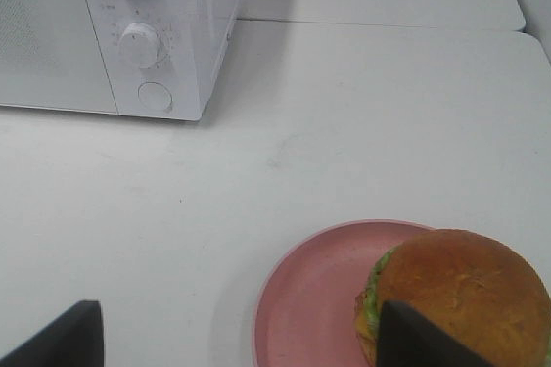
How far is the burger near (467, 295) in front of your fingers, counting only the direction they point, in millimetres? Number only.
148

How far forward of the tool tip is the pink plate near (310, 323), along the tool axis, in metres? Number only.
0.224

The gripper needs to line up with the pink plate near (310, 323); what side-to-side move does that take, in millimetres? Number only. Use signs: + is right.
+59

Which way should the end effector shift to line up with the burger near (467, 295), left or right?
right

